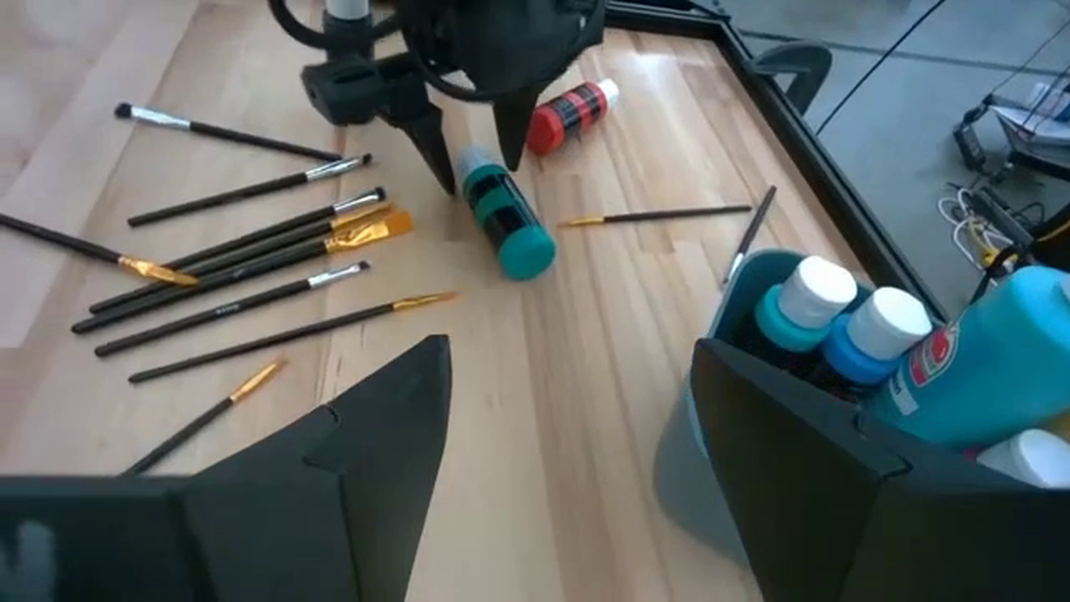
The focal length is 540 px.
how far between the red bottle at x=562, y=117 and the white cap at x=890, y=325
27 cm
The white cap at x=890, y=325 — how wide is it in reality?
3 cm
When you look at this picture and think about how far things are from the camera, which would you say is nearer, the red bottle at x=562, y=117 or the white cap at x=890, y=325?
the white cap
